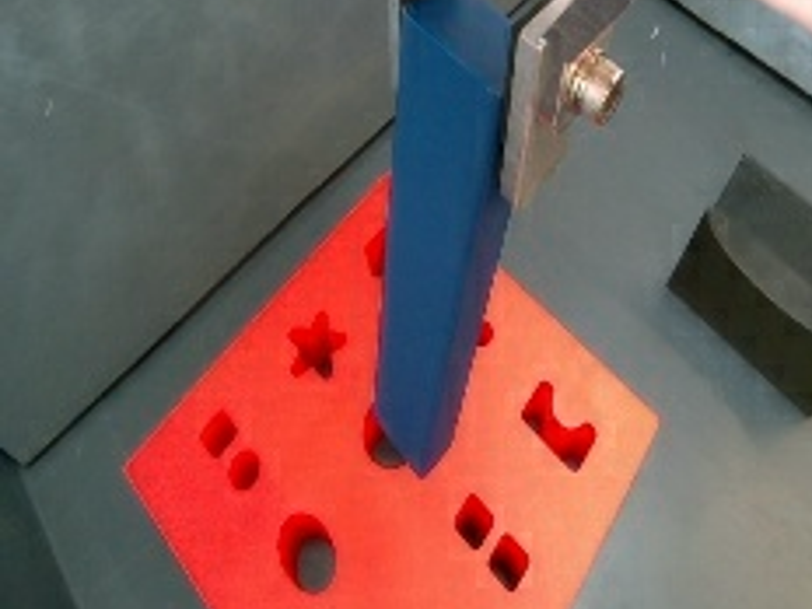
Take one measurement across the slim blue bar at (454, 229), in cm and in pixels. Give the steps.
Actual span ≈ 3.6 cm
Edges: (391, 225), (503, 233)
Span in pixels = √((503 − 391)² + (233 − 225)²) = 112 px
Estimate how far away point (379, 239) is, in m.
0.395
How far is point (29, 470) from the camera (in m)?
0.363
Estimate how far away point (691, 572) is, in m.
0.343
